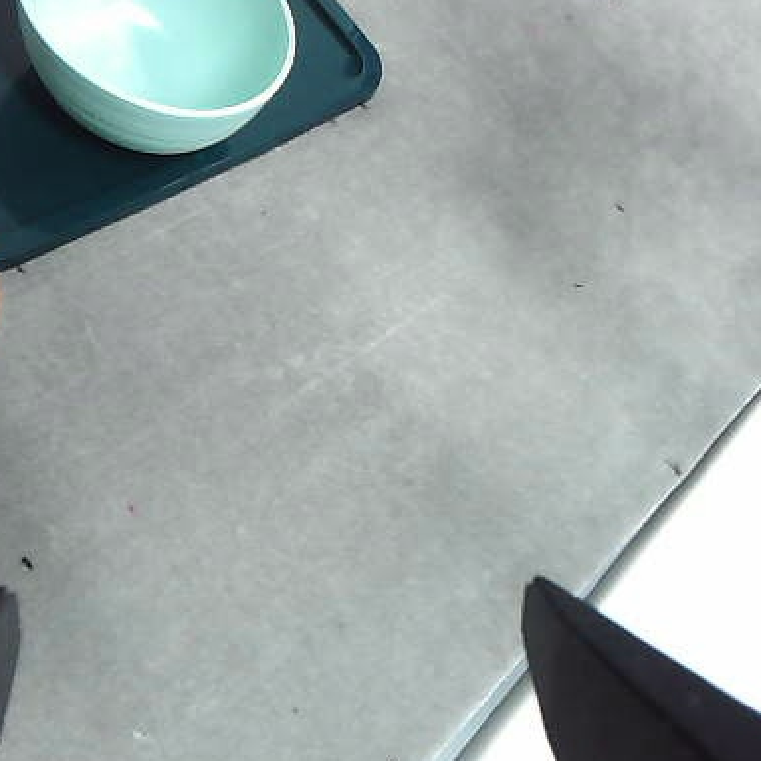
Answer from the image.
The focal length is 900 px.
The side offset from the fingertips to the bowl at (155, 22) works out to 6 centimetres left.
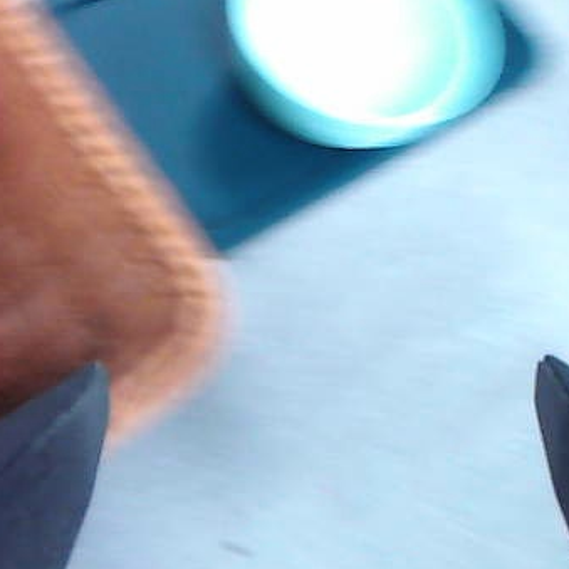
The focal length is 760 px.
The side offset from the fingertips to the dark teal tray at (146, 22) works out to 9 centimetres left.
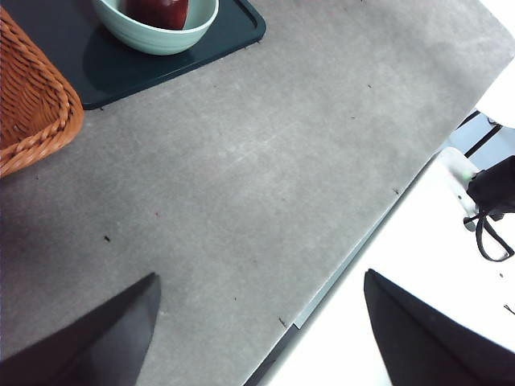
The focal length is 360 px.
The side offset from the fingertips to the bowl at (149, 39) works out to 10 centimetres left.
